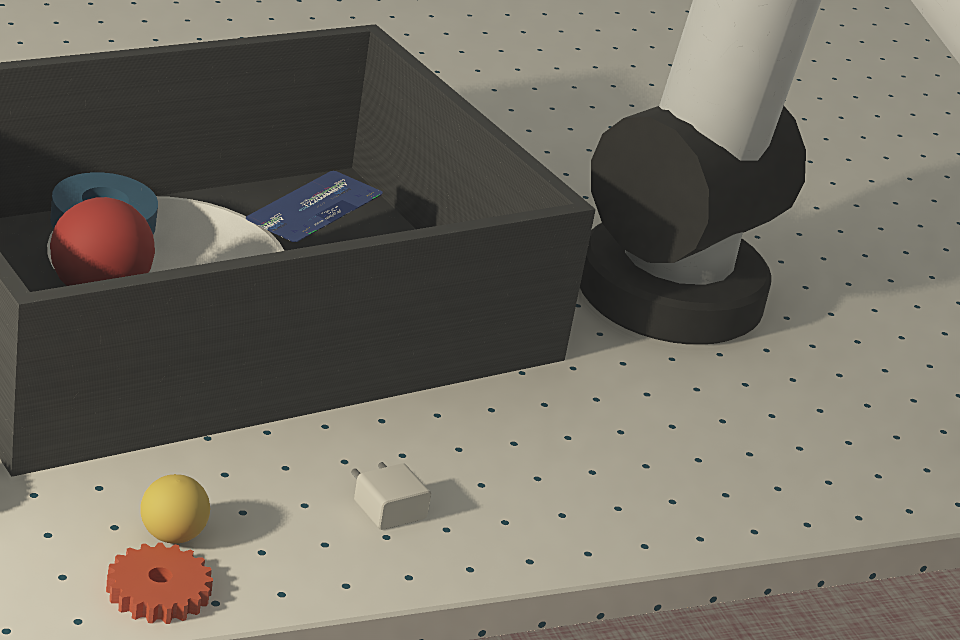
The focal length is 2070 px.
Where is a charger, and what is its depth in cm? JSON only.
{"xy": [391, 495], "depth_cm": 122.9}
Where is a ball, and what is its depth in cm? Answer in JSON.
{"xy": [175, 508], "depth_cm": 116.9}
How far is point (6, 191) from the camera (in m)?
1.47
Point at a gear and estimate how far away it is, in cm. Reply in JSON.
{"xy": [153, 596], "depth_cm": 113.4}
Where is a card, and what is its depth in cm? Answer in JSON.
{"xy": [314, 206], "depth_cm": 146.1}
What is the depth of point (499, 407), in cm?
136.8
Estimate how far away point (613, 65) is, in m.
1.88
